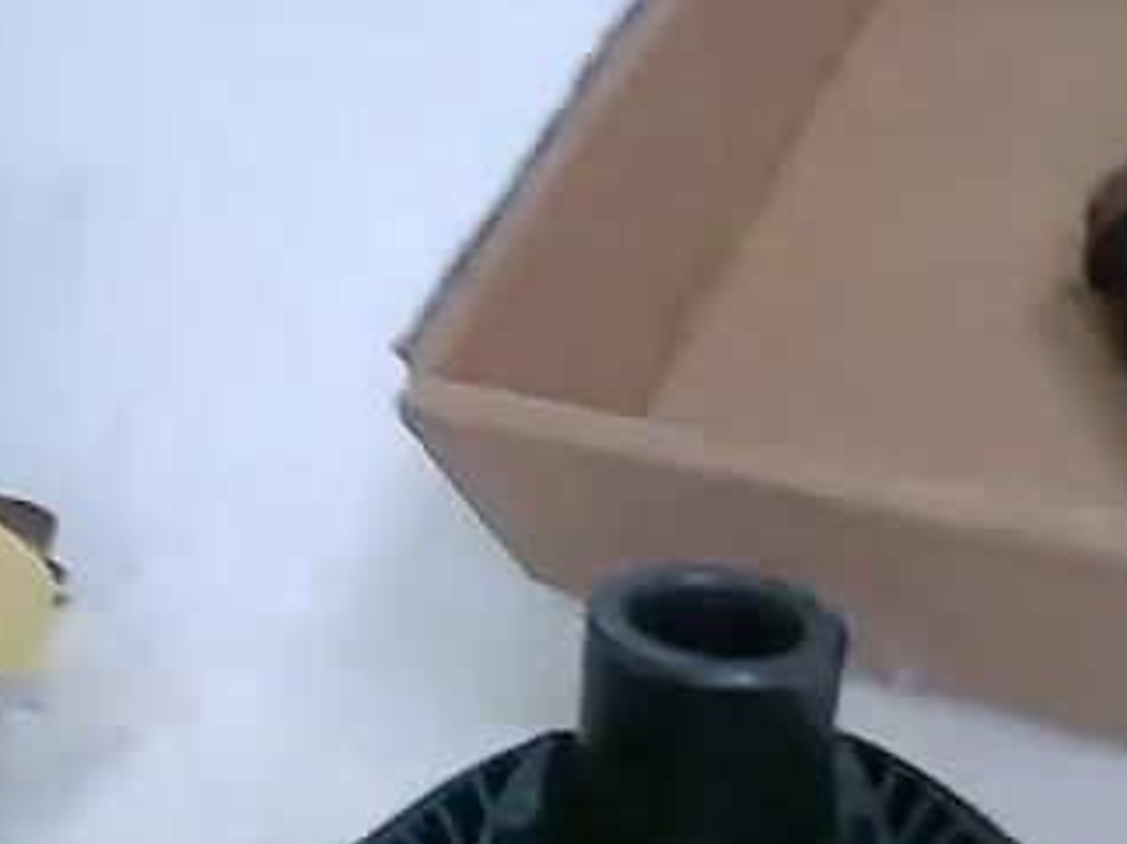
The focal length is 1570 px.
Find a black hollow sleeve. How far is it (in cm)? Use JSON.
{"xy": [705, 772], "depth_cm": 11.1}
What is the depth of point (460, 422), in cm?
18.2
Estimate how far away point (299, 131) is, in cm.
30.7
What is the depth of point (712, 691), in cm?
10.8
